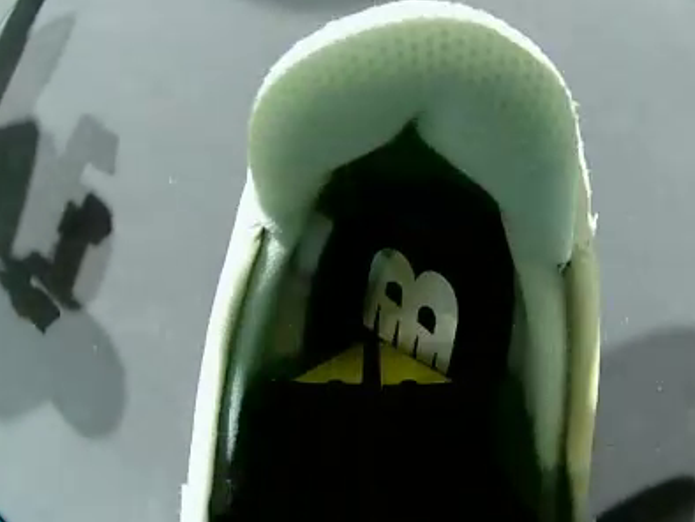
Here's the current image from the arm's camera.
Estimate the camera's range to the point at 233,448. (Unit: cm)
about 7.4 centimetres
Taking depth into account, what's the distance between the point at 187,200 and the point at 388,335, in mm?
about 118 millimetres
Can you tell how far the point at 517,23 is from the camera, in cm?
about 15.7 centimetres
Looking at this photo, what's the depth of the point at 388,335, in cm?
about 10.6 centimetres
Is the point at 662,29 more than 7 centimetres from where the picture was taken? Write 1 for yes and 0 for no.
1
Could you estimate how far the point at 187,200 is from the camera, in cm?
about 16.6 centimetres
